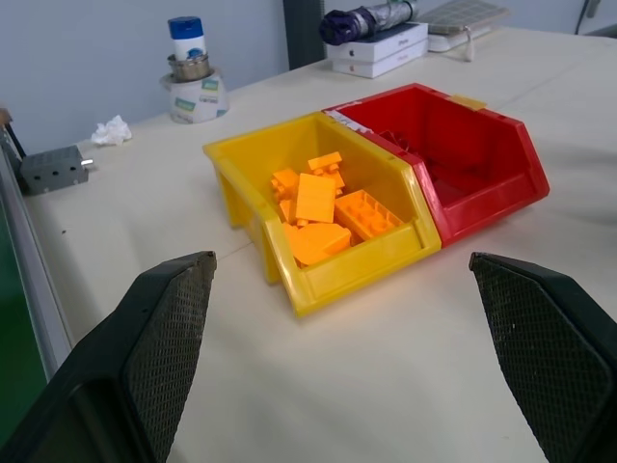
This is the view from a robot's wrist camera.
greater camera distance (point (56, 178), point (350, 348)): Point (56, 178).
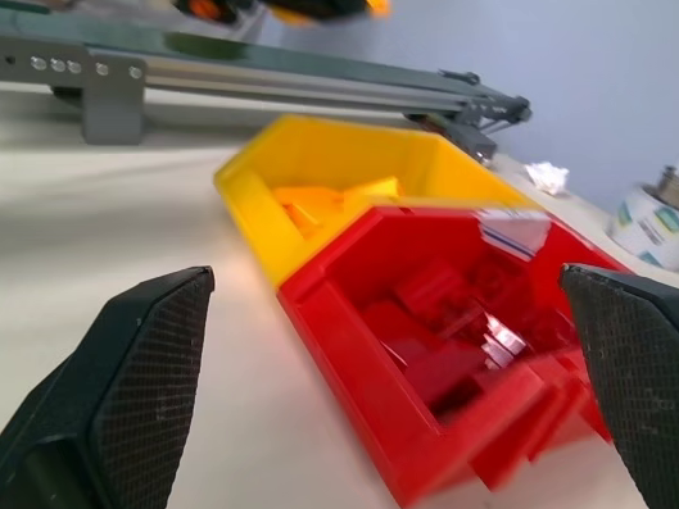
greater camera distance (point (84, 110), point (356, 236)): Point (84, 110).
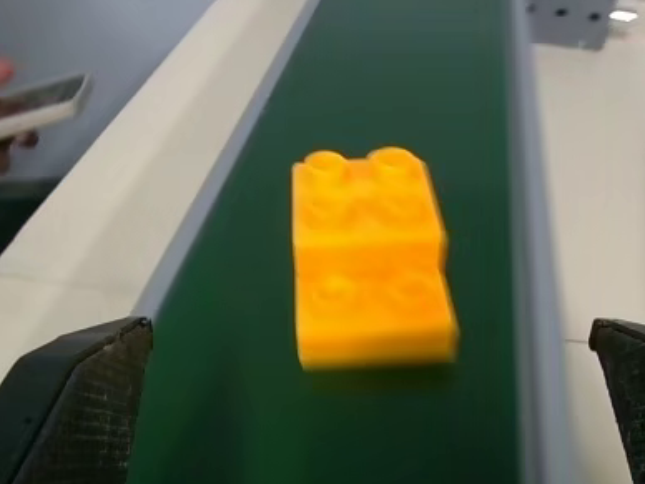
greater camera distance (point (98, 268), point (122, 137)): Point (122, 137).
